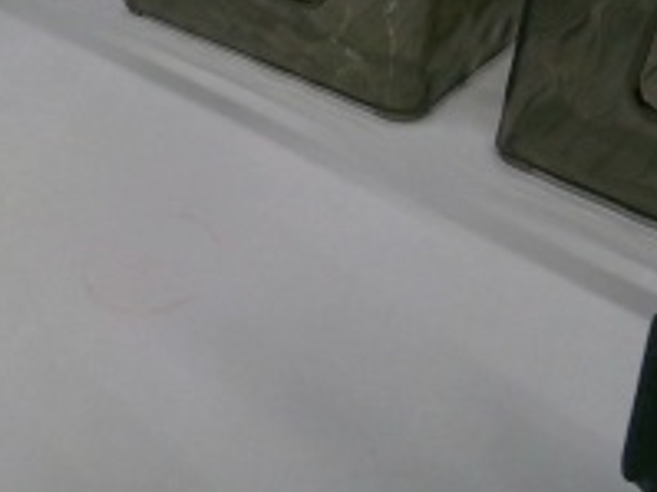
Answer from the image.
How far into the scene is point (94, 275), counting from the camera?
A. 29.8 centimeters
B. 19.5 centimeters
B

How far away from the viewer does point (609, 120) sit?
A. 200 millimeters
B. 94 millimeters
A

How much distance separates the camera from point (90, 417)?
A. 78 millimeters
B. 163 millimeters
B

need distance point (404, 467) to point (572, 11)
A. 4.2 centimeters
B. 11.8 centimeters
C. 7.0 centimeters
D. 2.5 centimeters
B

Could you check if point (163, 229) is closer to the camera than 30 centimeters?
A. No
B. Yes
B

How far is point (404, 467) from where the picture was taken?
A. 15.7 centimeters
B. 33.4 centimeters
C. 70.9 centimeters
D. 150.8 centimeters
A

